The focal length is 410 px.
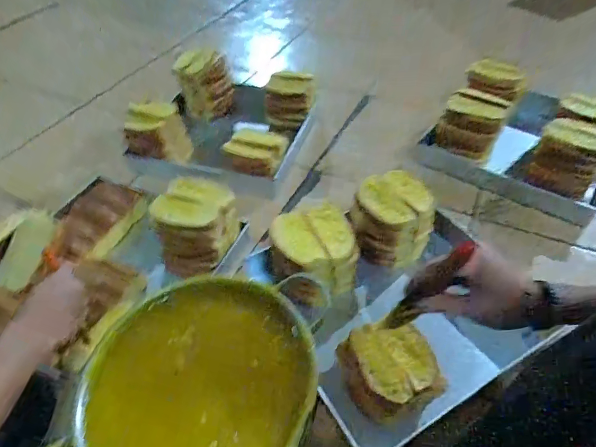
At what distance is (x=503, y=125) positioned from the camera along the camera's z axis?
1.052 meters

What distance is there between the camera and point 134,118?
3.184 feet

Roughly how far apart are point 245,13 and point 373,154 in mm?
1576

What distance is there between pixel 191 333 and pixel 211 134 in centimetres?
77.5

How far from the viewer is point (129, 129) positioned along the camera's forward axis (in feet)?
3.174

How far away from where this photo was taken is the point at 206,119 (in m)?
1.157

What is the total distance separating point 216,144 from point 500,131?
2.544 feet

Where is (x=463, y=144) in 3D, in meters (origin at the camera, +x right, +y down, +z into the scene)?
(0.403, -0.192, 1.009)

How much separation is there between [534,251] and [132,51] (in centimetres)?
127.4

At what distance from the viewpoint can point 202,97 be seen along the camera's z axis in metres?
1.159

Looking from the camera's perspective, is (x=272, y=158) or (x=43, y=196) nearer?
(x=272, y=158)

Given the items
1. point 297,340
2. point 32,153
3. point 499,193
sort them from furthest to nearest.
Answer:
point 32,153 > point 499,193 > point 297,340

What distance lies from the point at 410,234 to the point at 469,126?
0.403m

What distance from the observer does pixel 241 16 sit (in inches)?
87.57

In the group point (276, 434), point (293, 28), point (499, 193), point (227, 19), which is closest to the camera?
point (276, 434)

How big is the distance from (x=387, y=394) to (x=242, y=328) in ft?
0.771

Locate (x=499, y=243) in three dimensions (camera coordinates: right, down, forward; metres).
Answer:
(0.441, 0.045, 0.907)

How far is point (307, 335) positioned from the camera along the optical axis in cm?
54.9

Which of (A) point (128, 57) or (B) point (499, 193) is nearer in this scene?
(B) point (499, 193)

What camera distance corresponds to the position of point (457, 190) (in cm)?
101.7

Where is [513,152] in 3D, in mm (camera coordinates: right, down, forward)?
(535, -175, 1027)

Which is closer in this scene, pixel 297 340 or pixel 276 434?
pixel 276 434

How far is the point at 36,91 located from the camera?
120.2 cm
